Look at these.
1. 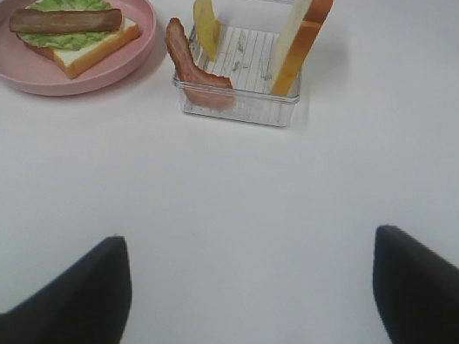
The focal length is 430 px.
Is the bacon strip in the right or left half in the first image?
left
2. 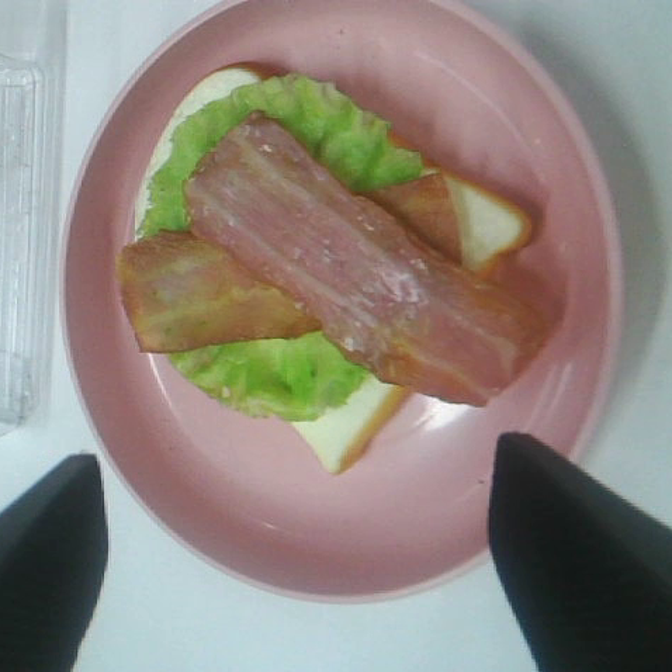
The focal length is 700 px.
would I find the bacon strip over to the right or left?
right
